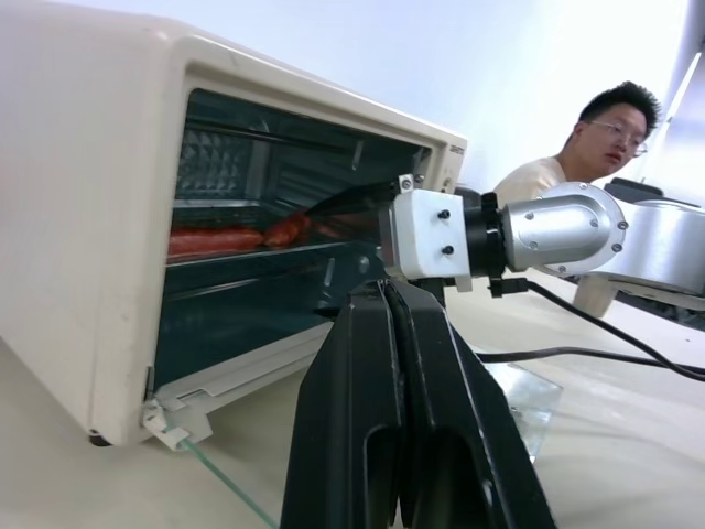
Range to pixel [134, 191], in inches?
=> 6.1 inches.
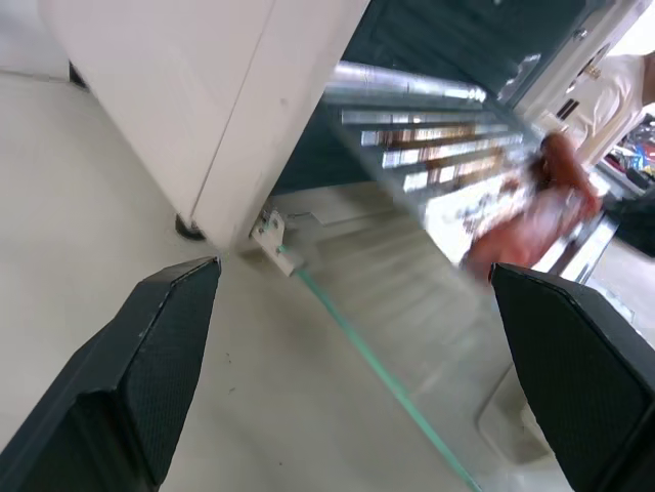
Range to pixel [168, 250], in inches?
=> 7.3 inches.
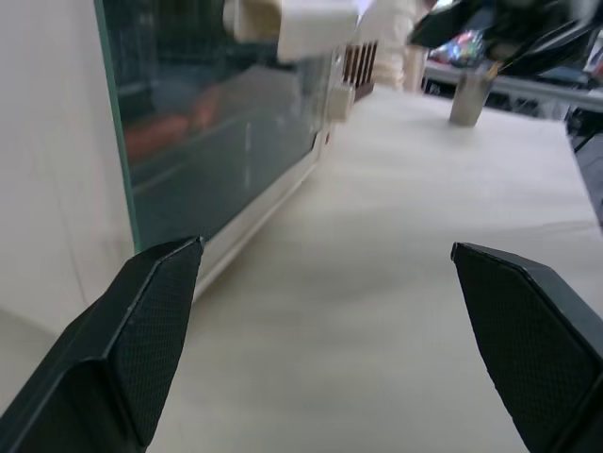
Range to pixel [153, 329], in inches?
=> 2.7 inches.
